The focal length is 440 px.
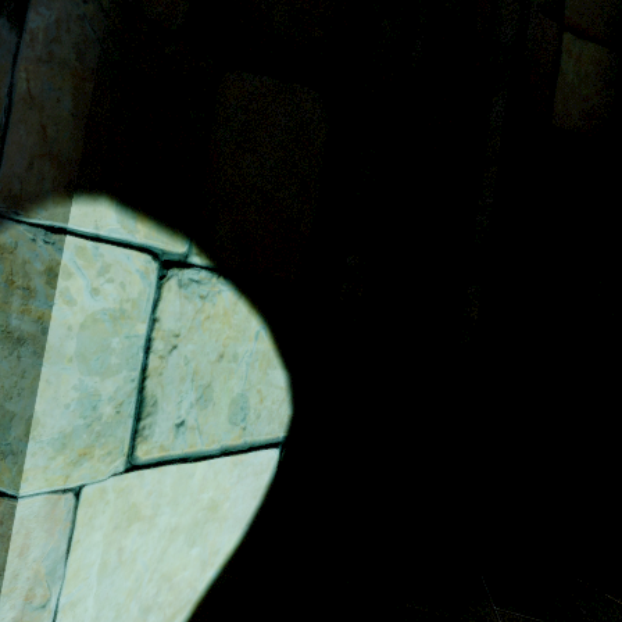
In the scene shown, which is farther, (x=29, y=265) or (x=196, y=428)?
(x=196, y=428)

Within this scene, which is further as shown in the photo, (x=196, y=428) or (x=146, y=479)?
(x=196, y=428)

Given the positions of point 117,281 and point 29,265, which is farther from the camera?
point 117,281

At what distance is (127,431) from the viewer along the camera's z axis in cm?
125

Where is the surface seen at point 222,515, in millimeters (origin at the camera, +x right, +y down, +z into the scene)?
(-313, 704, 1577)

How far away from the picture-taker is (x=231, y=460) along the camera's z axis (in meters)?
1.57

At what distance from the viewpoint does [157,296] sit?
1.27 meters

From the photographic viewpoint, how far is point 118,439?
4.06 ft

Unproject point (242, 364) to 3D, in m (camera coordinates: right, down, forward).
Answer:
(-0.25, 0.18, 1.56)

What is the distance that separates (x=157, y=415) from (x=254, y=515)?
0.63m

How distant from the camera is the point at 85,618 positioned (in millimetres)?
1236

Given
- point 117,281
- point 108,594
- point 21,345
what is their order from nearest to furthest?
point 21,345 < point 117,281 < point 108,594

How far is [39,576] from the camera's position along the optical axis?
1.13 meters

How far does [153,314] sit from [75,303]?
0.72ft

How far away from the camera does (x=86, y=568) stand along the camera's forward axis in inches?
48.0

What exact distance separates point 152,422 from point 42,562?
40 cm

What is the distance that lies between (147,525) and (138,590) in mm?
191

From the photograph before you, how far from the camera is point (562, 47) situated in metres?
2.73

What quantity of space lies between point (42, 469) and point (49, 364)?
0.85 ft

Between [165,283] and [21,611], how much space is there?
87 centimetres

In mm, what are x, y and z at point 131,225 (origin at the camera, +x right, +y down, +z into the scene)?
(-493, -234, 1181)

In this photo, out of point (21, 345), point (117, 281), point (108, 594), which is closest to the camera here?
point (21, 345)

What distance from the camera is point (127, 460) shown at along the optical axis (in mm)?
1267
